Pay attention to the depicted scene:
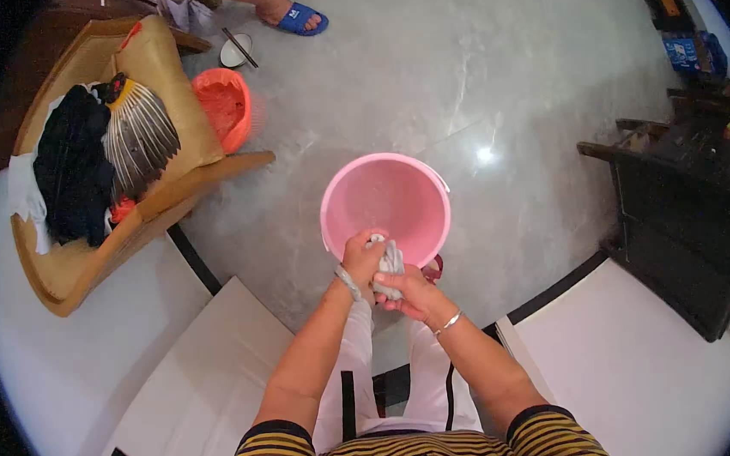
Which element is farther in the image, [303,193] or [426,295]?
[303,193]

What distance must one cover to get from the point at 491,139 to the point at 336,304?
744mm

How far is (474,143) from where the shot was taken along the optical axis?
0.80 meters

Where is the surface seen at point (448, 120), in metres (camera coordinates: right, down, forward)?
(0.264, -0.352, 0.778)

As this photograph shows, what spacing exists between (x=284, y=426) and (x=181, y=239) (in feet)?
3.15

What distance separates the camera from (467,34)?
0.65m

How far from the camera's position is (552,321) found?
75.5 centimetres

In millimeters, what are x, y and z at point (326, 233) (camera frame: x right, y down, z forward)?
(-90, 14, 626)

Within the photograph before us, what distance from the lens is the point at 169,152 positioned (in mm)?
416

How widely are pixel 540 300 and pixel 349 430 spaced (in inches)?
38.67

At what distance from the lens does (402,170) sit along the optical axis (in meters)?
0.76

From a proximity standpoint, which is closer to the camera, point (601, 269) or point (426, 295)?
point (426, 295)

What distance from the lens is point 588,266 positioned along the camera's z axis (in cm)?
85.7

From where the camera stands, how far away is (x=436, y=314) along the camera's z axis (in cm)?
38.8

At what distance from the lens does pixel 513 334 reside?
85.9 centimetres

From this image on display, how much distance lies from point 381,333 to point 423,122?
89.4cm

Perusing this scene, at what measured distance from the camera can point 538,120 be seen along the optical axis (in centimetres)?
74.9

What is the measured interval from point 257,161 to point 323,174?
238 millimetres

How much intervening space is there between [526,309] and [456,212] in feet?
1.83

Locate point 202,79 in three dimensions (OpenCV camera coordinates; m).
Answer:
(-0.437, -0.394, 0.522)
